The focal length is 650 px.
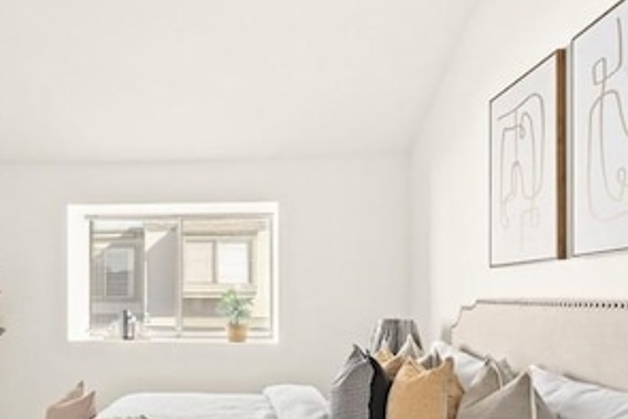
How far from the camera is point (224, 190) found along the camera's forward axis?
5.02m

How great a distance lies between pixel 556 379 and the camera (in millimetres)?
2337

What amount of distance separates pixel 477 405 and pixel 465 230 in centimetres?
190

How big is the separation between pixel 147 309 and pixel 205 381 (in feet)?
2.82

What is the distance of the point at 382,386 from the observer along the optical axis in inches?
98.5

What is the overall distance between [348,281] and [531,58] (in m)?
2.20

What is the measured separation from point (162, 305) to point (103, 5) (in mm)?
2509

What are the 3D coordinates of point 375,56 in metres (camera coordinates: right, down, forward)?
(0.33, -0.91, 4.28)

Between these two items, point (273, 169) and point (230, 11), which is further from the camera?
point (273, 169)

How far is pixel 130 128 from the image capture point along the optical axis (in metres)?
4.61

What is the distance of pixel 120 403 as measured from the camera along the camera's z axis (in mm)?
2883

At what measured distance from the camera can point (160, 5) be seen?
12.3ft

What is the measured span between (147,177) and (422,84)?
2.06 metres

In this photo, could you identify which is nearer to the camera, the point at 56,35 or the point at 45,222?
the point at 56,35

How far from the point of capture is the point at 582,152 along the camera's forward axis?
9.06 ft

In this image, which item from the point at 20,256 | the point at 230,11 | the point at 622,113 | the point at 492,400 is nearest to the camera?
the point at 492,400

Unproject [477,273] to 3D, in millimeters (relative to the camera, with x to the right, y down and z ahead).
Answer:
(844, 362, 3743)

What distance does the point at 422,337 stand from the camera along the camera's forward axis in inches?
182

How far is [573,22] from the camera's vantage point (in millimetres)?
2922

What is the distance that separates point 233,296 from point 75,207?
57.1 inches

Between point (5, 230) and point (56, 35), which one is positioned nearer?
point (56, 35)

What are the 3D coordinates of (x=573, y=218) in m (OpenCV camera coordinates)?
(0.97, 0.05, 2.81)

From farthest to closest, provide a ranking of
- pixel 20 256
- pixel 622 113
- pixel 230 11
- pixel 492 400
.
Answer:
pixel 20 256
pixel 230 11
pixel 622 113
pixel 492 400
